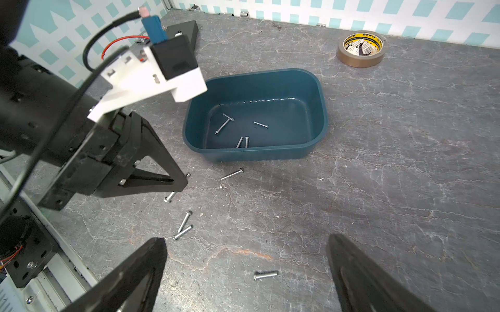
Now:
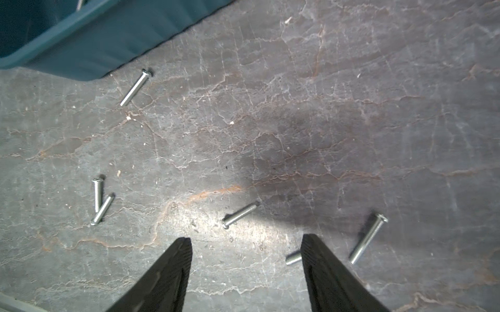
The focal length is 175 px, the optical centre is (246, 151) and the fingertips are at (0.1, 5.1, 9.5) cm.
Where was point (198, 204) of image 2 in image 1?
[241, 256]
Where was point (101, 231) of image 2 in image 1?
[173, 246]
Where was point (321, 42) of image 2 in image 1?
[336, 197]
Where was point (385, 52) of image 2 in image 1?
[368, 217]
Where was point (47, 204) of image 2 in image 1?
[148, 213]
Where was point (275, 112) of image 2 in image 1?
[303, 221]
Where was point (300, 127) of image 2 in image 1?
[315, 237]
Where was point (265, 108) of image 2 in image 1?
[298, 217]
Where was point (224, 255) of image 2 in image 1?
[246, 301]
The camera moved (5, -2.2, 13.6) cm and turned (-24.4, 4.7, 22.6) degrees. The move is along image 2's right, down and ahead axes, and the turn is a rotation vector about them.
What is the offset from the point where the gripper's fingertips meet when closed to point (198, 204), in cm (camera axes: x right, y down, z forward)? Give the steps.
Match in image 1: (241, 256)
Lens distortion: small
Corrected for the turn = (241, 256) rotated by (24.4, -4.7, -22.6) degrees = (250, 170)
Shift in x = 250 - 198 = 52 px
Pixels from centre = 250 - 246 = 4 px
Depth = (focal length * move right - pixels from centre * move ahead) / shift = (175 * 5 - 4 * 13.6) / 52 = (875 - 54.4) / 52 = 820.6 / 52 = 15.8 cm
Right of the camera: about -4.3 cm
Down from the camera: about 4.5 cm
From the fingertips = (right, down, depth) - fingertips = (-4.3, 4.5, 15.8) - (0.1, 5.1, 9.5) = (-4.4, -0.6, 6.3) cm
Is that point where the fingertips would close? no
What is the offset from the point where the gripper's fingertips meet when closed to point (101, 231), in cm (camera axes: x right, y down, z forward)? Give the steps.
Match in image 1: (173, 246)
Lens distortion: small
Corrected for the turn = (173, 246) rotated by (24.4, -4.7, -22.6) degrees = (192, 186)
Shift in x = 192 - 101 = 91 px
Pixels from centre = 192 - 246 = -54 px
Depth = (focal length * move right - pixels from centre * move ahead) / shift = (175 * 5 - (-54) * 13.6) / 91 = (875 - (-734.4)) / 91 = 1609.4 / 91 = 17.7 cm
Right of the camera: about -14.6 cm
Down from the camera: about 7.6 cm
From the fingertips = (right, down, depth) - fingertips = (-14.6, 7.6, 17.7) - (0.1, 5.1, 9.5) = (-14.7, 2.5, 8.2) cm
Is that point where the fingertips would close? no
